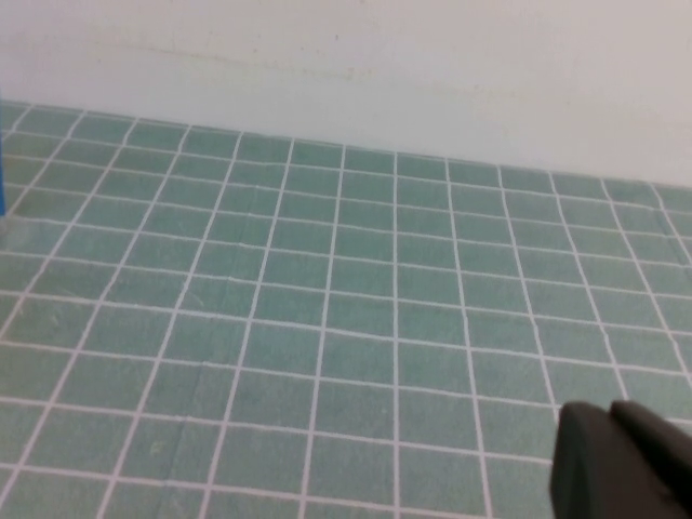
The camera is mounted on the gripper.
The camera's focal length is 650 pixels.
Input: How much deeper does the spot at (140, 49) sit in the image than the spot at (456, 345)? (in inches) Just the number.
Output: 5.1
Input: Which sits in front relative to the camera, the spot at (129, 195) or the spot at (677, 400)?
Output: spot at (677, 400)
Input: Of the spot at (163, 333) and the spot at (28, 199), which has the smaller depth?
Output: spot at (163, 333)
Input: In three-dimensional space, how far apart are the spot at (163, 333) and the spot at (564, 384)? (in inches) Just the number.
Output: 9.3
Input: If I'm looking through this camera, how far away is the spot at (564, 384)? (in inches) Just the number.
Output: 15.1
